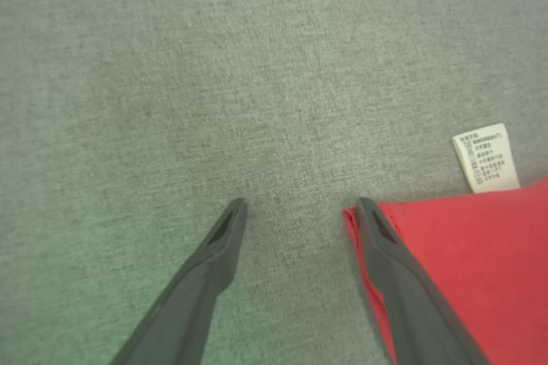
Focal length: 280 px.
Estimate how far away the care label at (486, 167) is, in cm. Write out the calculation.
Real size: about 2.9 cm
Endpoints: (477, 128), (492, 190)
Size in the image = sqrt((492 - 477)^2 + (190 - 128)^2) = 64 px
Depth = focal length * real size / size in the image = 280 * 2.9 / 64 = 12.7 cm
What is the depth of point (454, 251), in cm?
11.6
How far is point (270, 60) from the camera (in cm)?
10.6
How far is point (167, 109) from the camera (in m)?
0.097
